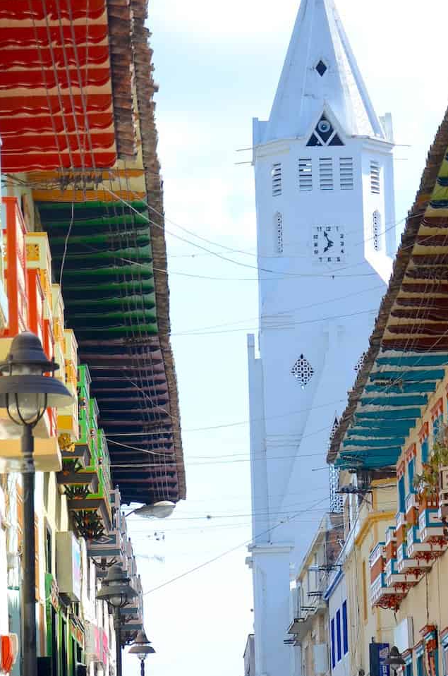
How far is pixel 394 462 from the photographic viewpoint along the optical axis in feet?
178

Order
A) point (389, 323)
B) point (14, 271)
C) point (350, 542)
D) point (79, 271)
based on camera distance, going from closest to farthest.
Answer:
point (14, 271)
point (79, 271)
point (389, 323)
point (350, 542)

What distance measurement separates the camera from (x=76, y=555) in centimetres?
3890

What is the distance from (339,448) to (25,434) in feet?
133

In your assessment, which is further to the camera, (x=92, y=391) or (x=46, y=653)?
(x=92, y=391)

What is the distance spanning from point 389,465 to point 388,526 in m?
1.64

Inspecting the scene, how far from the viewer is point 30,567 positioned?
11716 mm

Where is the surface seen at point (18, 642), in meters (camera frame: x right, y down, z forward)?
(-2.39, 3.54, 24.80)

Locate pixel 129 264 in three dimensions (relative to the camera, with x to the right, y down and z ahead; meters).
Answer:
(-1.31, -1.01, 29.78)

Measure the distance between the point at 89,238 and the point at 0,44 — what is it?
11.5 meters

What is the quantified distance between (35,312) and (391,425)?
28.6 meters

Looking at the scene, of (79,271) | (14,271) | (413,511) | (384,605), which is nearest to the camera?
(14,271)

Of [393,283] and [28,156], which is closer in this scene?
[28,156]

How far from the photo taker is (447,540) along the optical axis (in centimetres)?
4141

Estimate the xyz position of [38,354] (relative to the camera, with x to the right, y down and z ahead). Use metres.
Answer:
(-1.05, 0.10, 12.18)

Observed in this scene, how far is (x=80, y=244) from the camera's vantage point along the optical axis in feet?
95.4

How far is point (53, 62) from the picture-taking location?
17605mm

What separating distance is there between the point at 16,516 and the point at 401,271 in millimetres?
9368

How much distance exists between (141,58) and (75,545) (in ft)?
58.6

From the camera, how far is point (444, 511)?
125 feet

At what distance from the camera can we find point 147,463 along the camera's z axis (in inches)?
1839

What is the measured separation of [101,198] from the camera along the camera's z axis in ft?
83.3

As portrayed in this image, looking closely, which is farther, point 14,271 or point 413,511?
point 413,511
